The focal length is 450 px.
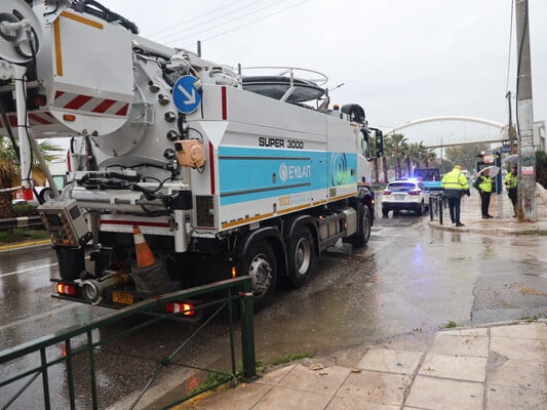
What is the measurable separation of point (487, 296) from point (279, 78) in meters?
4.39

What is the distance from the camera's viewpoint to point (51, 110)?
3837mm

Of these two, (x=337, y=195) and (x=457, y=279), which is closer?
(x=457, y=279)

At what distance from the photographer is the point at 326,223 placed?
789cm

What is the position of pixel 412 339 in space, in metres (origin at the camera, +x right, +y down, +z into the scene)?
(1.39, 1.36, 4.50)

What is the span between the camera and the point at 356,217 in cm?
970

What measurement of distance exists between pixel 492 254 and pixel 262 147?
557 centimetres

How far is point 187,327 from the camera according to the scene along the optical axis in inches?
208

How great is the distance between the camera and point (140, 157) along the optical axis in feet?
16.7

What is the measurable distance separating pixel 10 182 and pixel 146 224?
9.36m

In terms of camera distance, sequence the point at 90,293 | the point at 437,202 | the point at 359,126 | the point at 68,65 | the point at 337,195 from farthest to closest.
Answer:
the point at 437,202 > the point at 359,126 > the point at 337,195 > the point at 90,293 > the point at 68,65

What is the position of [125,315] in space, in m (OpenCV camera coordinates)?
(-0.93, 0.69, 2.85)

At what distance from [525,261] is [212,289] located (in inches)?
260

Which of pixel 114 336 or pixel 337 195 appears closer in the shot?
pixel 114 336

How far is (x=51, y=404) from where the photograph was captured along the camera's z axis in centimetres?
370

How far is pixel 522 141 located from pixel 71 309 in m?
11.5

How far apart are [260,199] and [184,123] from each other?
134cm

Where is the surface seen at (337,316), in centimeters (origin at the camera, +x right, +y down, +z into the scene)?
(78, 137, 551)

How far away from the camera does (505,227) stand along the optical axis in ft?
38.0

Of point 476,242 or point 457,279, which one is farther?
point 476,242

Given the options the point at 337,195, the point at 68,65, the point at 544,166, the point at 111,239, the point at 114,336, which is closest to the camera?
the point at 114,336

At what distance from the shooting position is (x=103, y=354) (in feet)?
15.2

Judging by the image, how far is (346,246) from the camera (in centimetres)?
1044
